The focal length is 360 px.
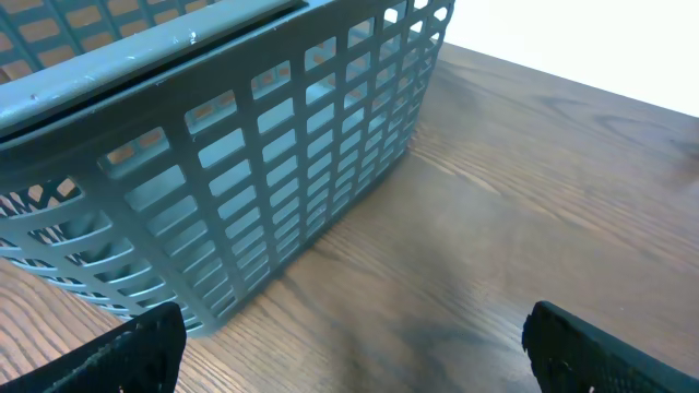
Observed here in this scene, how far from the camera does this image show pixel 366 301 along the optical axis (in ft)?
1.128

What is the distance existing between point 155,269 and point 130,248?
0.021m

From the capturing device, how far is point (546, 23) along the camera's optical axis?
59.0 centimetres

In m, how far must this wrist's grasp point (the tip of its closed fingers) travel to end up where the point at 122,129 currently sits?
0.100

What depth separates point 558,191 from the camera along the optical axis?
44.3 centimetres

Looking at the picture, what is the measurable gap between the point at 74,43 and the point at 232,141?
25.0 centimetres

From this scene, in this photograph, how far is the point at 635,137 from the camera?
20.32 inches

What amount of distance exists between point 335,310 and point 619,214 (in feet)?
1.176

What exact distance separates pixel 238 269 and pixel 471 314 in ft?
0.721

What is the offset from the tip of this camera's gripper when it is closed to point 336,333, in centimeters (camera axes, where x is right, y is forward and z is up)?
(-1.3, 22.8, -9.1)

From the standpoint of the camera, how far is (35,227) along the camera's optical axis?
0.445ft

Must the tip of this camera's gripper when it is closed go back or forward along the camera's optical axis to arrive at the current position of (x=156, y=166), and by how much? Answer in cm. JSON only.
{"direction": "forward", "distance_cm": 5.9}

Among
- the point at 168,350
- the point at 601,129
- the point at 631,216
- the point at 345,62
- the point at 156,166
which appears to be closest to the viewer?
the point at 168,350

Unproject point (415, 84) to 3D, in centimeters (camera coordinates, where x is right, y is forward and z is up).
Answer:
(5.8, 32.4, 10.3)

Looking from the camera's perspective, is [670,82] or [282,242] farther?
[670,82]

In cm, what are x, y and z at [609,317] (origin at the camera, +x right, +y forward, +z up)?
(25.0, 34.1, -11.7)

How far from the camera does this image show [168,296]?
224 millimetres

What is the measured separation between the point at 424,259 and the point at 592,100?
0.433 m

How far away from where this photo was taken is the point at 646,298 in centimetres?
35.4

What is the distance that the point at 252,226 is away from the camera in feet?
0.810

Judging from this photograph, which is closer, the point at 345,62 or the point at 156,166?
the point at 156,166

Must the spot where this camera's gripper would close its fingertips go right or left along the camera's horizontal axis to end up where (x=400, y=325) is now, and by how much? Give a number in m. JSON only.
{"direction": "right", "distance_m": 0.046}

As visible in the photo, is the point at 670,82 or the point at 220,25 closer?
the point at 220,25

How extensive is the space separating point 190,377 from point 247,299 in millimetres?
76

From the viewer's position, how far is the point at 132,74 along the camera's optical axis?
107 millimetres

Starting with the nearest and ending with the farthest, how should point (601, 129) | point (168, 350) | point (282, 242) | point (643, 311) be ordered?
point (168, 350), point (282, 242), point (643, 311), point (601, 129)

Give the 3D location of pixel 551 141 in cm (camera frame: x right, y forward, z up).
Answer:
(28.4, 50.4, 7.9)
